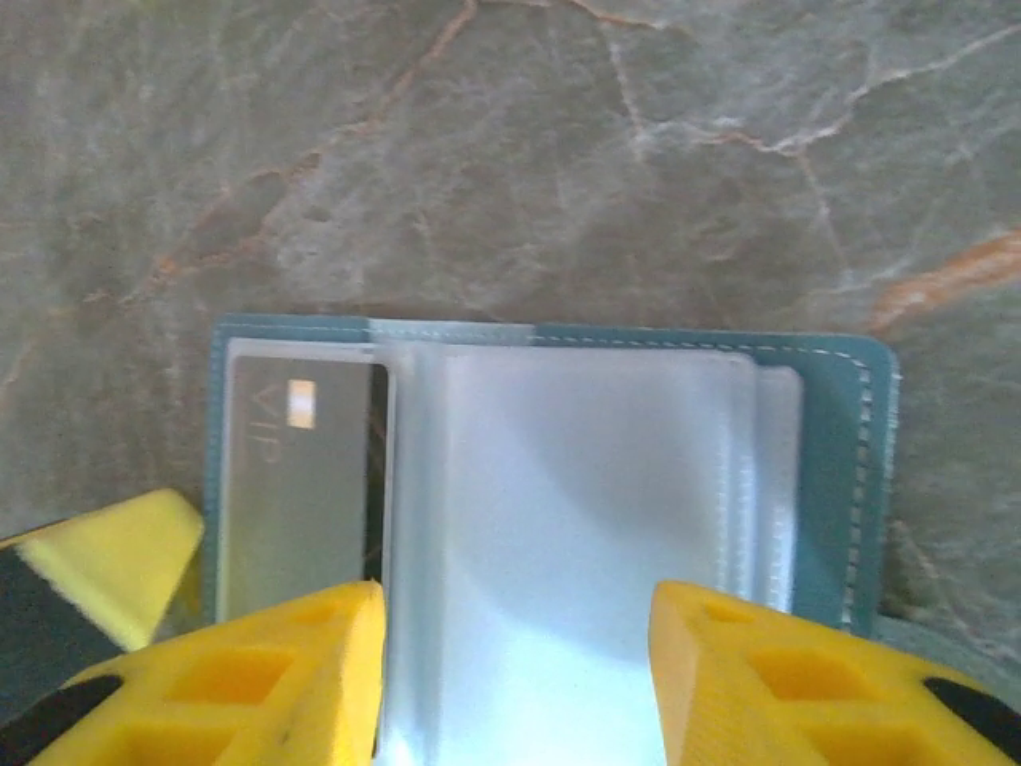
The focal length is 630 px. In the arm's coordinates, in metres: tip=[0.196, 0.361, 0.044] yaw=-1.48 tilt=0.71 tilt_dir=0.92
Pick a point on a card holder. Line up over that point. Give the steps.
Card holder: pixel (830, 481)
Spot straight below the gripper: (576, 578)
Offset right in the image: about 0.039 m
Offset up in the image: about 0.020 m
Image right, in the arm's axes = (cos(yaw), sin(yaw)) = (cos(-1.48), sin(-1.48)) = (0.091, -0.996)
Image up, in the arm's axes = (-sin(yaw), cos(yaw)) = (0.996, 0.091)
Move = offset right * image right + offset up * image up = 0.039 * (0.091, -0.996) + 0.020 * (0.996, 0.091) = (0.023, -0.037) m
Goal = tip + move = (0.196, 0.361) + (0.023, -0.037) = (0.219, 0.324) m
Length of the move = sqrt(0.023^2 + (-0.037)^2) = 0.044 m
Lined up already (within 0.02 m)? 0.044 >= 0.02, so no
